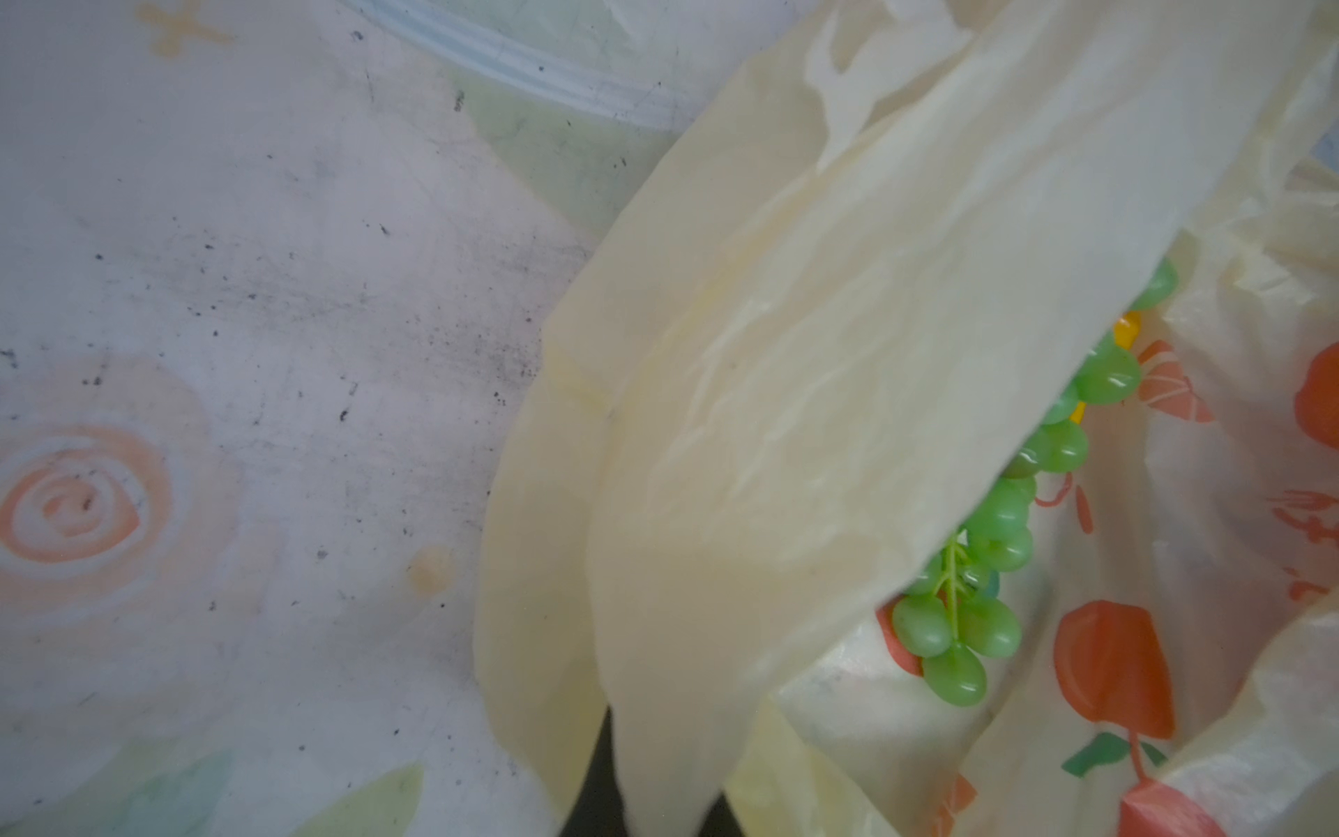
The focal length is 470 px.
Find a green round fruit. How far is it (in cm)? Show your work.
Location: (955, 672)
Edges: (933, 690), (981, 664)
Span in pixels = sqrt((981 - 933)^2 + (690 - 664)^2) = 55 px
Actual span ≈ 1.8 cm
Depth = focal length * actual span / span in pixels = 470 * 1.8 / 55 = 15.4 cm
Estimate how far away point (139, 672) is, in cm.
11.3
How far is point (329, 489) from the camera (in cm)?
13.1
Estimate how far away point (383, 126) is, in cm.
15.6
